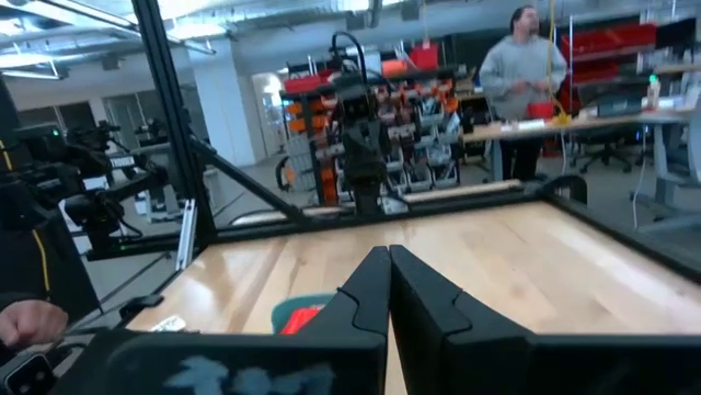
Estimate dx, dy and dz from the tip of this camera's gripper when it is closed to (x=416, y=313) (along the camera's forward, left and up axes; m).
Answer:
(-0.037, -0.003, -0.005)

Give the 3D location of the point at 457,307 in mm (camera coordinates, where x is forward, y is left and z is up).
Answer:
(66, -20, -20)

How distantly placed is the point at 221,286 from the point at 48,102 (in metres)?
5.415

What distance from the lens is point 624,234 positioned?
0.499m

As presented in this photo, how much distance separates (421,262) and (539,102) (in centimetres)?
273.0

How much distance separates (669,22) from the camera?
3180mm

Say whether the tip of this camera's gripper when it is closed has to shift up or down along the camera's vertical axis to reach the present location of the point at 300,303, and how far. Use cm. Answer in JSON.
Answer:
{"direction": "down", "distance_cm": 9.3}

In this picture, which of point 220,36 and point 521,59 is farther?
point 220,36

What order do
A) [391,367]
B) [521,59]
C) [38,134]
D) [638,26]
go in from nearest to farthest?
[391,367]
[38,134]
[521,59]
[638,26]

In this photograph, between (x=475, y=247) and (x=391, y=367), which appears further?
(x=475, y=247)

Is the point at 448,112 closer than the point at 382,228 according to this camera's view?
No

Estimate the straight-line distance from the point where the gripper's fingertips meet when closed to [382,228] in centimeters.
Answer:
61.3

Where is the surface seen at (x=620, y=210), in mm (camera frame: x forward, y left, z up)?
(2450, -1879, -78)

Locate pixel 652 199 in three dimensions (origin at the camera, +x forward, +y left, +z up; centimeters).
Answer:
(236.7, -203.2, -0.2)

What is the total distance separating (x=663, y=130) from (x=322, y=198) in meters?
2.118

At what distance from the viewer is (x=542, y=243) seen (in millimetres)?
546

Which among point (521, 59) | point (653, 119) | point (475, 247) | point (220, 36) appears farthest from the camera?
point (220, 36)

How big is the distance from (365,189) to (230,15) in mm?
4687

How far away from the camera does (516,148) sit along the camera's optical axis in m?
2.560

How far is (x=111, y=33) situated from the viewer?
432.1cm

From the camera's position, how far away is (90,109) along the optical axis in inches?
175.60

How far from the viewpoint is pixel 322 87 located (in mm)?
2451

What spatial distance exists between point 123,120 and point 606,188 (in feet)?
17.668

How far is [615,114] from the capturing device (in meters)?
2.122

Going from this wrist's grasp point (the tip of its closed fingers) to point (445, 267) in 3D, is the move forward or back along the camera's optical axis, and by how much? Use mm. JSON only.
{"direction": "forward", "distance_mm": 413}

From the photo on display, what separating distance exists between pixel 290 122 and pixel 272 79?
8.119 ft

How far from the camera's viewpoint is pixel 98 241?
78.5cm
